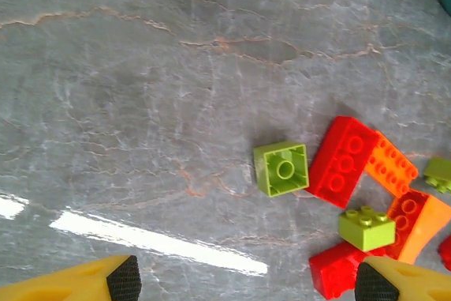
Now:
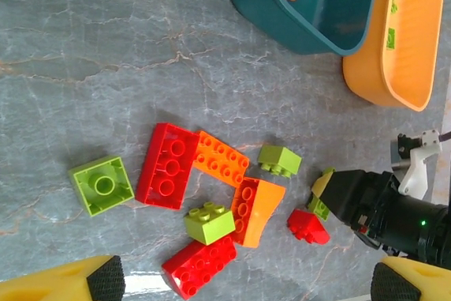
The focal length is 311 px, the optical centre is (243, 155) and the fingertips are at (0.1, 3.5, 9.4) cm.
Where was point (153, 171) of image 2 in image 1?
[328, 164]
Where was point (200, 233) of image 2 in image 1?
[358, 237]
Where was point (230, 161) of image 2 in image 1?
[399, 168]
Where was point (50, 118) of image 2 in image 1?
[247, 97]
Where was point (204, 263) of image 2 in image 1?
[353, 268]
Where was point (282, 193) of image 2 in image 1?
out of view
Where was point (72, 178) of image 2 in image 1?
[260, 156]
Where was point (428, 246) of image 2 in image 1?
out of view
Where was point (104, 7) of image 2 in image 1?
out of view
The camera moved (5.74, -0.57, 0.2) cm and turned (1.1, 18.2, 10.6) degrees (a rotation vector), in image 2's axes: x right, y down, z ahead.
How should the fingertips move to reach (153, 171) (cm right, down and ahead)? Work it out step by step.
Same point in image 1: (328, 164)
Lens distortion: small
With the camera's turn undone = (328, 164) rotated by (-1.1, -18.2, -10.6) degrees = (228, 163)
Parallax in x = 228 - 153 = 75 px
Pixels from centre = 228 - 243 = -15 px
Depth = (focal length * move right - pixels from centre * move ahead) / parallax = (311 * 5.74 - (-15) * 0.2) / 75 = (1785.14 - (-3)) / 75 = 1788.14 / 75 = 23.8 cm
Right of the camera = (x - centre x) * depth / focal length = (153 - 243) * 23.8 / 311 = -6.9 cm
Down from the camera = (y - centre y) * depth / focal length = (171 - 155) * 23.8 / 311 = 1.2 cm
From the fingertips = (right, down, depth) - fingertips = (-6.9, 1.2, 23.8) - (0.1, 3.5, 9.4) = (-7.0, -2.3, 14.4) cm
Would closing now pinch that exact spot? no
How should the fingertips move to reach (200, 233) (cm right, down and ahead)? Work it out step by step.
Same point in image 1: (358, 237)
Lens distortion: small
With the camera's turn undone = (358, 237) rotated by (-1.1, -18.2, -10.6) degrees = (268, 225)
Parallax in x = 268 - 200 = 68 px
Pixels from centre = 268 - 243 = 25 px
Depth = (focal length * move right - pixels from centre * move ahead) / parallax = (311 * 5.74 - 25 * 0.2) / 68 = (1785.14 - 5) / 68 = 1780.14 / 68 = 26.2 cm
Right of the camera = (x - centre x) * depth / focal length = (200 - 243) * 26.2 / 311 = -3.6 cm
Down from the camera = (y - centre y) * depth / focal length = (233 - 155) * 26.2 / 311 = 6.6 cm
From the fingertips = (right, down, depth) - fingertips = (-3.6, 6.6, 26.2) - (0.1, 3.5, 9.4) = (-3.7, 3.1, 16.8) cm
Would closing now pinch that exact spot? no
